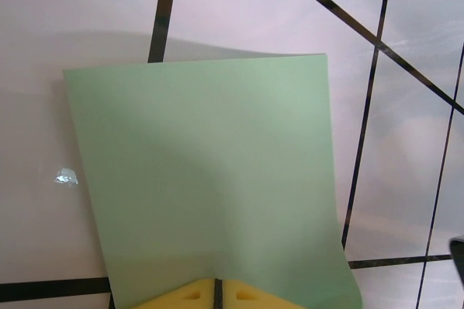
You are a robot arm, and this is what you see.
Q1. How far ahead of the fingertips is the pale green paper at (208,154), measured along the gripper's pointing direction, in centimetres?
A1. 1.2 cm in the pointing direction.

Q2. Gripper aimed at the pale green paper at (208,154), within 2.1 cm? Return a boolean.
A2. False

